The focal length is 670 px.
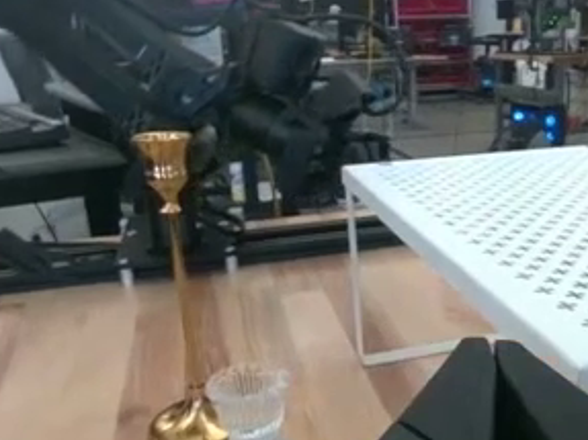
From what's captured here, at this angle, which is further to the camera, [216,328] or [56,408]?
[216,328]

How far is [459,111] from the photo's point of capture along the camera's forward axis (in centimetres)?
442.3

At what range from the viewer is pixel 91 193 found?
111.4 cm

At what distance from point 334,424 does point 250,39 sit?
0.397 metres

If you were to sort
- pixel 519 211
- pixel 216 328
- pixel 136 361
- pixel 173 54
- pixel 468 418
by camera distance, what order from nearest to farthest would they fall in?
pixel 468 418 → pixel 519 211 → pixel 136 361 → pixel 216 328 → pixel 173 54

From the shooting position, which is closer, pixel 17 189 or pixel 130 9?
pixel 130 9

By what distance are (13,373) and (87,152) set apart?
0.649m

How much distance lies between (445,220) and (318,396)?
0.643 ft

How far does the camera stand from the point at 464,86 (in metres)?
4.452

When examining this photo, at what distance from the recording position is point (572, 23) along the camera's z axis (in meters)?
4.131

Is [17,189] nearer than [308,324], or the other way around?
[308,324]

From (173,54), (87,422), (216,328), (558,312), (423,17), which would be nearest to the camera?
(558,312)

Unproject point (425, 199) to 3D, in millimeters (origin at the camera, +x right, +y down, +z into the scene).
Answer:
(74, -12, 371)

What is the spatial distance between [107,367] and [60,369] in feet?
0.117

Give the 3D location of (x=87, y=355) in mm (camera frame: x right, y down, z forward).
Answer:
(-162, 109, 573)

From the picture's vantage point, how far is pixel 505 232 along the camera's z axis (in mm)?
300

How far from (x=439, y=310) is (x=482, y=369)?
1.695 ft

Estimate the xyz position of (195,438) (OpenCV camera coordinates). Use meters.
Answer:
(-0.059, 0.135, 0.424)

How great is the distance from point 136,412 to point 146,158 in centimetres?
18.3

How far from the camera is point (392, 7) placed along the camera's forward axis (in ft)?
14.109

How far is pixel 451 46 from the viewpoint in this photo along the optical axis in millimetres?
4379

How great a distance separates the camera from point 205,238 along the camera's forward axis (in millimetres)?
751

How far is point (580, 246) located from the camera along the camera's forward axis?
0.889 ft
